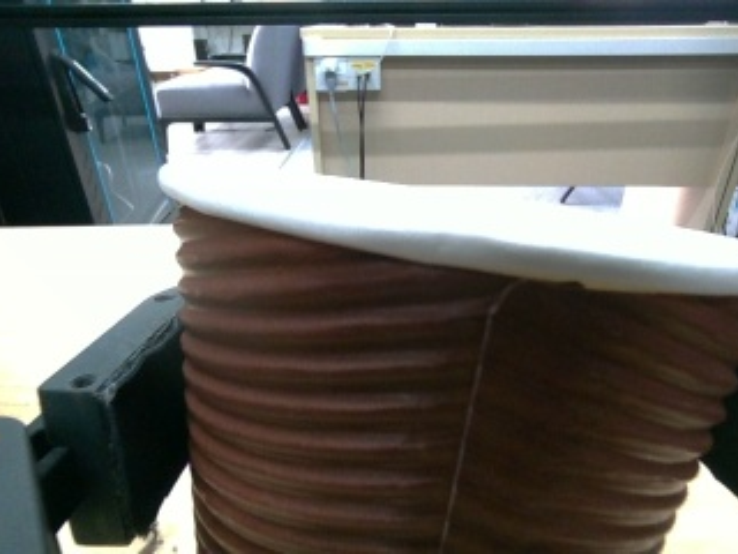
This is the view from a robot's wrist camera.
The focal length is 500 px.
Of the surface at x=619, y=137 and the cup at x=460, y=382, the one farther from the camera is the surface at x=619, y=137.
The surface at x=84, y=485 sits 6.8cm from the camera.
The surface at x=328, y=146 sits 139.8cm from the camera.
